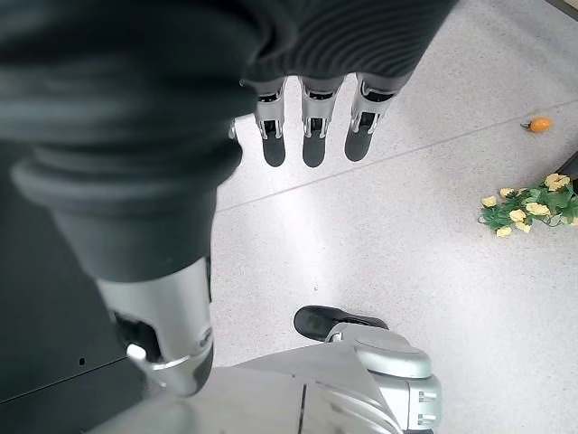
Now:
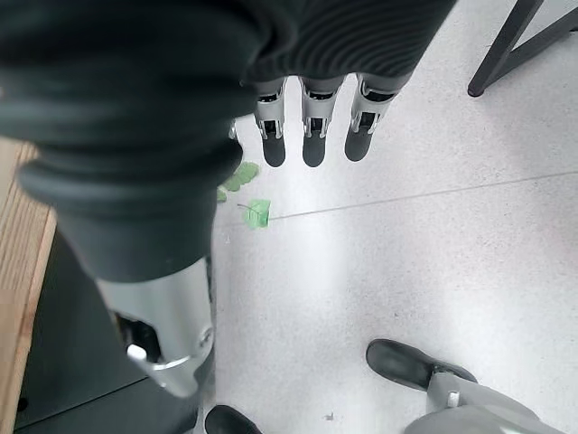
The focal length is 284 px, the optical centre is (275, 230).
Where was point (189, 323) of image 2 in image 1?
on the gripper
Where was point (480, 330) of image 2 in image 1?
[388, 291]
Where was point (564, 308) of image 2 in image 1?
[462, 262]
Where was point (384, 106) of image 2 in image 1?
on the gripper
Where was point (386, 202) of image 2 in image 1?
[300, 186]
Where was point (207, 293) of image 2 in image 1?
on the gripper
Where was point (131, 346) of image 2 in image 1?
on the gripper
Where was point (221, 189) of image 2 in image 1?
hidden
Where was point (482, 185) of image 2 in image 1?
[383, 158]
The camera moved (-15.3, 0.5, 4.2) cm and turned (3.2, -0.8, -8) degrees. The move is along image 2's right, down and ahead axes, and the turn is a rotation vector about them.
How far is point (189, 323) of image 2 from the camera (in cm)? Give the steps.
Match in image 1: it moves with the camera, so can't triangulate
Depth by eye ≈ 7.5 cm
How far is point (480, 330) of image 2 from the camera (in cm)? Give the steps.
Match in image 1: (388, 291)
Lens distortion: small
With the camera's turn undone = (388, 291) rotated by (-3.2, 0.8, 8) degrees = (383, 324)
Parallax in x = 383 − 480 = -97 px
Pixels from centre = 383 − 275 = 108 px
Depth = (focal length × move right − pixels from centre × move ahead) ÷ parallax = (284 × (-15.3) − 108 × 4.2) ÷ (-97) = (-4345.2 − 453.6) ÷ (-97) = -4798.8 ÷ (-97) = 49.5 cm
